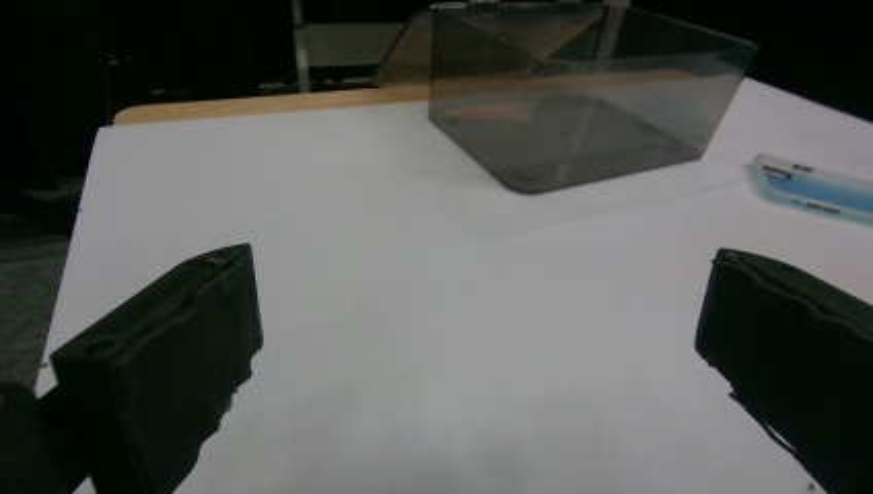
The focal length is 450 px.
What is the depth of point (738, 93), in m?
0.595
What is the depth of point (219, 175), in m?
0.324
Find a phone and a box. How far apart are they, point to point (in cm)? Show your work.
Phone: at (828, 192), depth ~ 38.7 cm
Box: at (583, 89), depth ~ 29.8 cm
Gap across the image ~ 25.0 cm
Depth gap = 38.7 - 29.8 = 8.9 cm
Straight-line distance = sqrt(gap across the image**2 + depth gap**2) = sqrt(25.0**2 + 8.9**2) = 26.5 cm
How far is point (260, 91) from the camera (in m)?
1.717
